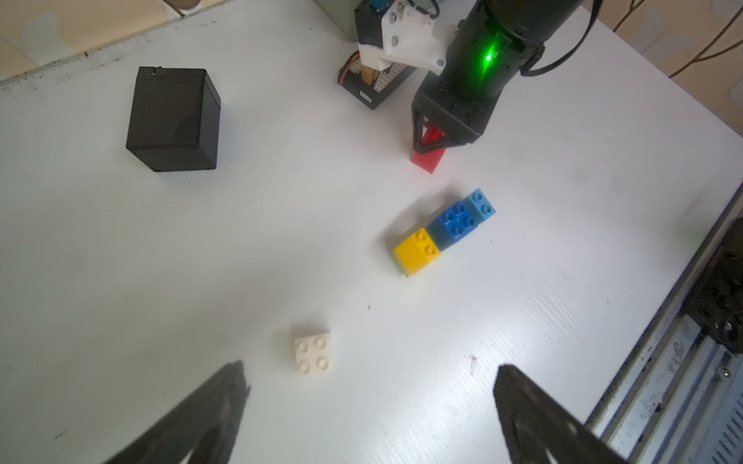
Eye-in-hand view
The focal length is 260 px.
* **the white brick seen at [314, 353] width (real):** 3.1 centimeters.
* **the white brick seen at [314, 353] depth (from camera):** 22.6 centimeters.
